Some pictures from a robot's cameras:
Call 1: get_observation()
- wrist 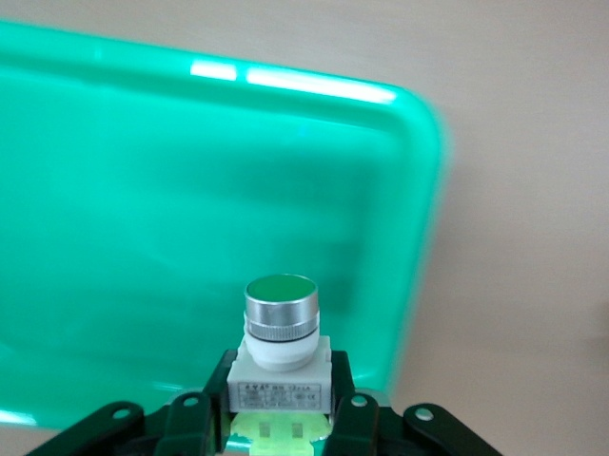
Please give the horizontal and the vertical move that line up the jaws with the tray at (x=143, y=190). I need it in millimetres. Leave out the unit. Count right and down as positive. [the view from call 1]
(-99, -83)
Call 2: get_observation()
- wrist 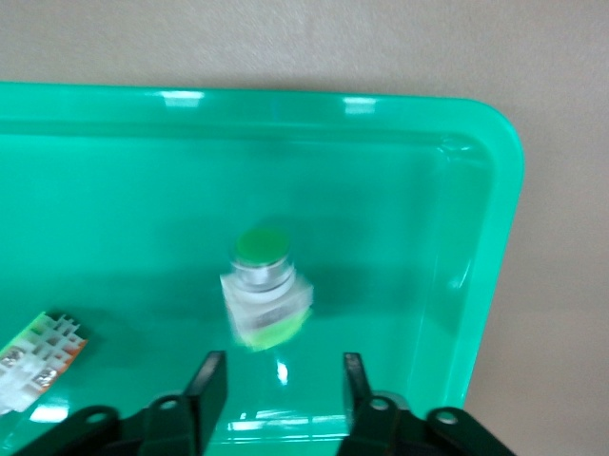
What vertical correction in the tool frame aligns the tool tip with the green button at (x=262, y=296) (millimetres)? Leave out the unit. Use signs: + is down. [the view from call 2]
-28
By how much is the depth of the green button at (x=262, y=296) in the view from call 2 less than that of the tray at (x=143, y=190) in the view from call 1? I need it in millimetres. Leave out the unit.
58
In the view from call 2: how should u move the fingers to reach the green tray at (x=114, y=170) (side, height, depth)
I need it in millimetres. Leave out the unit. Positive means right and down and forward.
(-89, -91, +32)
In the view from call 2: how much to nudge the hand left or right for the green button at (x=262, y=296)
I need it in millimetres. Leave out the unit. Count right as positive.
-12
